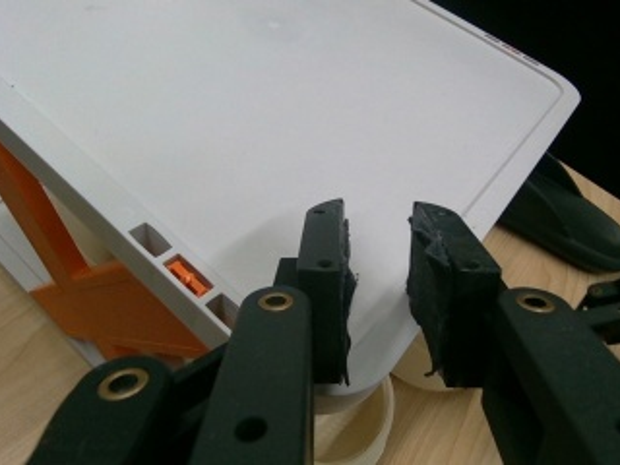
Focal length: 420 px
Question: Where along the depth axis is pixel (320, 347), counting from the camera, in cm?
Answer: 7.4 centimetres

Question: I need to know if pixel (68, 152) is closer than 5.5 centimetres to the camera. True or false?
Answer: false

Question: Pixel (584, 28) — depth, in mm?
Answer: 575 millimetres

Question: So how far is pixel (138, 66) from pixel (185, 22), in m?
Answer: 0.039 metres

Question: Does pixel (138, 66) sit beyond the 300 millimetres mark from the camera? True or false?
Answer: false

